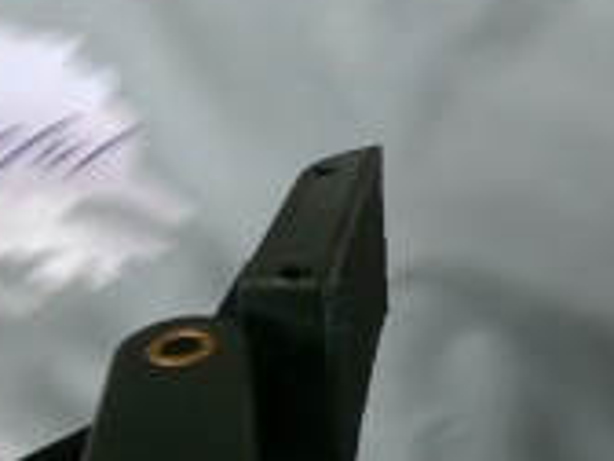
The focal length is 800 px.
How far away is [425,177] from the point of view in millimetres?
167

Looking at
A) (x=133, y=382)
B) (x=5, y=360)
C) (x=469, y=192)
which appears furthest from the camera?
(x=5, y=360)

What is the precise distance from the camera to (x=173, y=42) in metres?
0.206

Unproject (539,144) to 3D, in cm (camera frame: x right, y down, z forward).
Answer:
(5.0, -1.8, 16.5)

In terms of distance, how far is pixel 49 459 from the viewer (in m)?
0.074

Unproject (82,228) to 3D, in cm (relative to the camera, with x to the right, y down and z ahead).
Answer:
(-5.0, -0.1, 19.2)

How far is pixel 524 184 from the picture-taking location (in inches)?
6.35

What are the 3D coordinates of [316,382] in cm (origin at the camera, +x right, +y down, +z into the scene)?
(0.1, 1.4, 7.7)

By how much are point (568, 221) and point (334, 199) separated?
0.082m

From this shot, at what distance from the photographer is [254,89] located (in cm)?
19.3

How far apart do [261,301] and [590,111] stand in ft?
0.379

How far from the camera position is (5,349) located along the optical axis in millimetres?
188

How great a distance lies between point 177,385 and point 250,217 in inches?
4.33

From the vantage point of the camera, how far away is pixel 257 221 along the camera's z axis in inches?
6.94

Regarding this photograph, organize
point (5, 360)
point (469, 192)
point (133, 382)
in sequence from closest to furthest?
point (133, 382) < point (469, 192) < point (5, 360)

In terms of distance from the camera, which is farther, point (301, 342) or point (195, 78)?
point (195, 78)

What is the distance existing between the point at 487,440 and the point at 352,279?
0.079 meters

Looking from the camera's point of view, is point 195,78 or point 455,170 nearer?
point 455,170

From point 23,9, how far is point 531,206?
14.7 cm

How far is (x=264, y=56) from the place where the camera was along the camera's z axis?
0.196 metres

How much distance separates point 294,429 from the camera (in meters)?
0.079

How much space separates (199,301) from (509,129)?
2.96 inches

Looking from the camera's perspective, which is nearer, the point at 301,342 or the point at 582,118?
the point at 301,342
